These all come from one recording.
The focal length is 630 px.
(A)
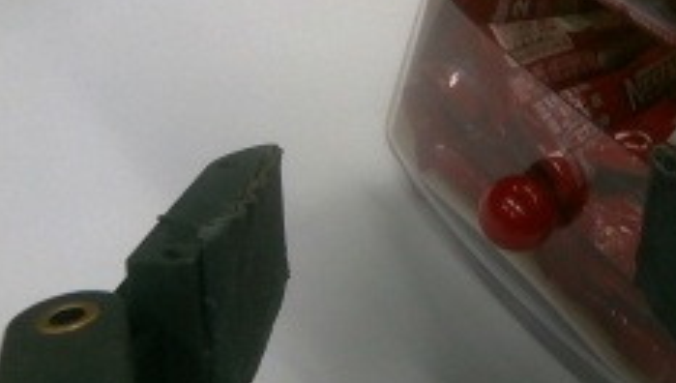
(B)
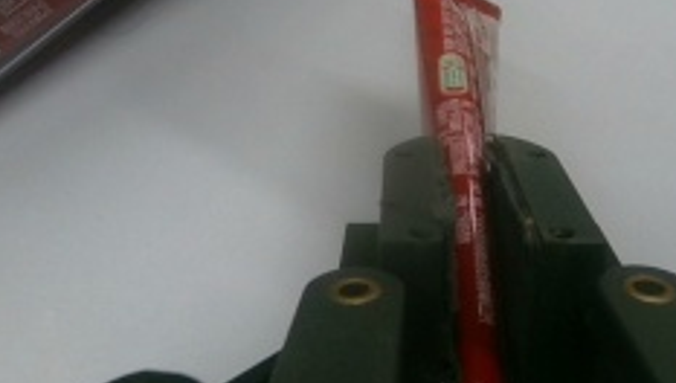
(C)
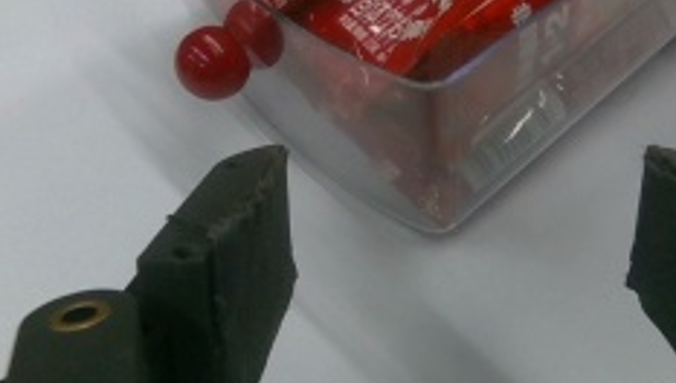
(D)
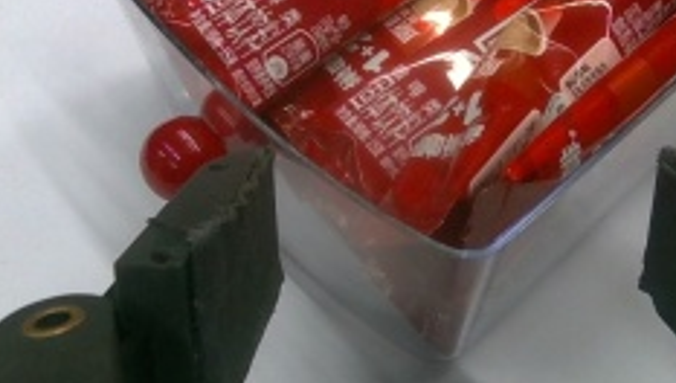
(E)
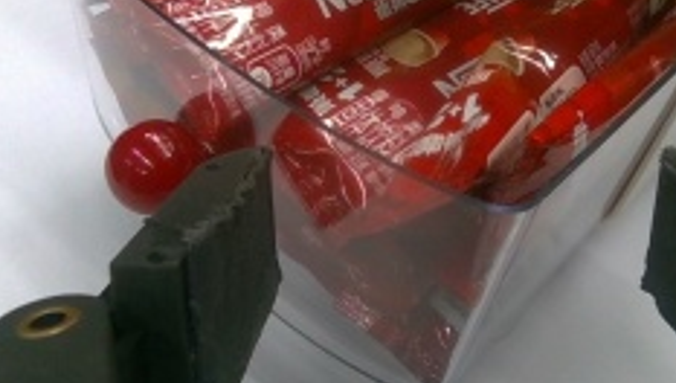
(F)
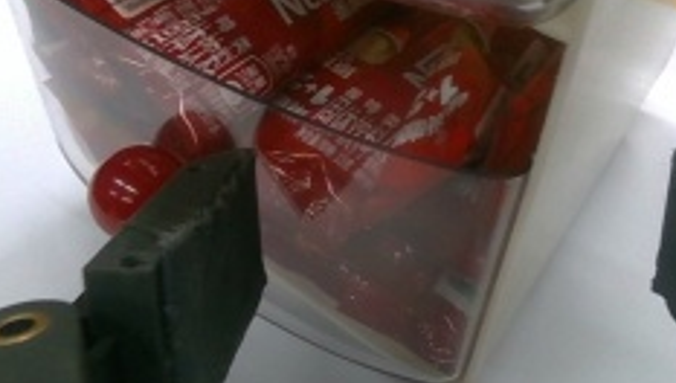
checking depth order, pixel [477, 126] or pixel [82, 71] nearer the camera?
pixel [477, 126]
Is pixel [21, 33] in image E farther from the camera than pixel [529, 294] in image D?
yes
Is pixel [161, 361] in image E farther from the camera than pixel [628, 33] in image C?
no
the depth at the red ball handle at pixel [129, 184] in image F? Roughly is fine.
9 cm
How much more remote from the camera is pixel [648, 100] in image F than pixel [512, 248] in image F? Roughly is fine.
14 cm
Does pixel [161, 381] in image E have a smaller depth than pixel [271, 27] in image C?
yes
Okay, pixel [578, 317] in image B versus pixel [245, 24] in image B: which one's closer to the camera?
pixel [578, 317] in image B
